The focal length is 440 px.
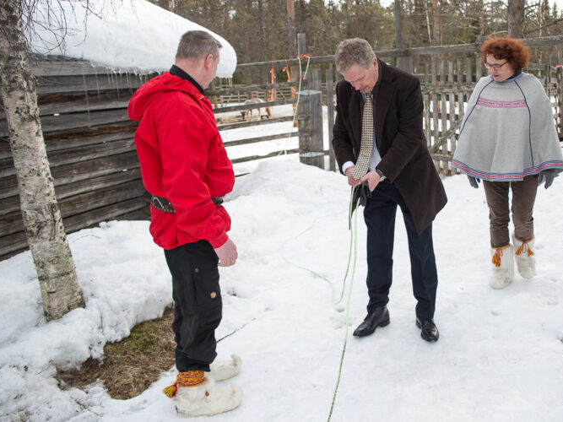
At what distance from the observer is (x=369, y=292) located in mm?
3343

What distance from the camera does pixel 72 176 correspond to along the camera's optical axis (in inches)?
202

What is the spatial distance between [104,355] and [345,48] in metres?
2.67

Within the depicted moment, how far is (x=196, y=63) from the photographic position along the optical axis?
90.8 inches

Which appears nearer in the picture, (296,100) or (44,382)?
(44,382)

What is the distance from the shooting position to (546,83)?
30.4 feet

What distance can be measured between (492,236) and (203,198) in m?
2.68

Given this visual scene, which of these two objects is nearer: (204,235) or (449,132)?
(204,235)

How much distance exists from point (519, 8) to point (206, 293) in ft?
24.6

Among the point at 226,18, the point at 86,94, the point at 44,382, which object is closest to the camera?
the point at 44,382

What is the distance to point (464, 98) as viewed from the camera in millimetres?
7759

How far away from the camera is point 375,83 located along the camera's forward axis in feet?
9.37

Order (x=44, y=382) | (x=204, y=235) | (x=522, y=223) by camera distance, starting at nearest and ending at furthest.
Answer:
(x=204, y=235)
(x=44, y=382)
(x=522, y=223)

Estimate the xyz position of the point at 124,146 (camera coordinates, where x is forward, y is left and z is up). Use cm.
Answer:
(580, 208, 85)

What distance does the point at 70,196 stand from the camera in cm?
514

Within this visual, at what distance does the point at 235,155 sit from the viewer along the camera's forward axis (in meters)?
12.8

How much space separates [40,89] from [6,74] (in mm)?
2109

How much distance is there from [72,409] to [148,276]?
1.39 metres

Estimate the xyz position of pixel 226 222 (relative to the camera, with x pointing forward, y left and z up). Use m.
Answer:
(2.39, 0.30, -0.06)

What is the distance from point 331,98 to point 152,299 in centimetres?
580

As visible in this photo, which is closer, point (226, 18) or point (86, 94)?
point (86, 94)

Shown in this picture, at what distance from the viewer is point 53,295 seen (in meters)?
3.16

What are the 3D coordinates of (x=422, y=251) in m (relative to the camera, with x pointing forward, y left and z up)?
(3.03, -0.96, -0.27)
